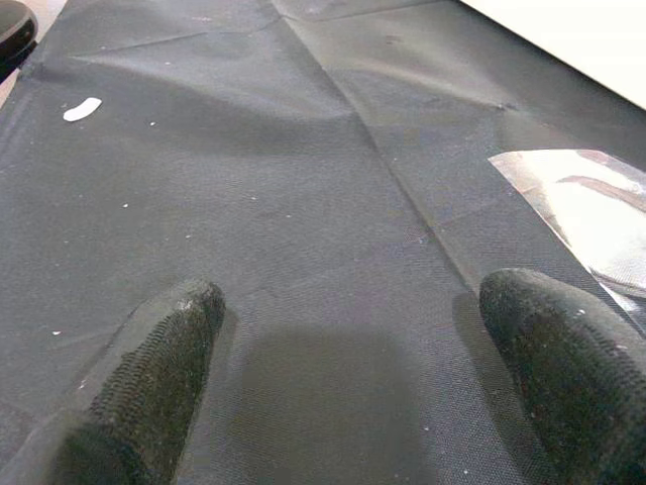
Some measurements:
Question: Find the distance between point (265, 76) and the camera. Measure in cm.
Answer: That's 22.0 centimeters.

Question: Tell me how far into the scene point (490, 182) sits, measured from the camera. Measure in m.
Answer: Roughly 0.158 meters from the viewpoint.

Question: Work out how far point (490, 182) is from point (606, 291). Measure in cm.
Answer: I get 5.6 centimeters.

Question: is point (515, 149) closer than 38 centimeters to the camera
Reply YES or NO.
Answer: YES.

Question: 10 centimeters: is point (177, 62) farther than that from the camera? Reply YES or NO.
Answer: YES.

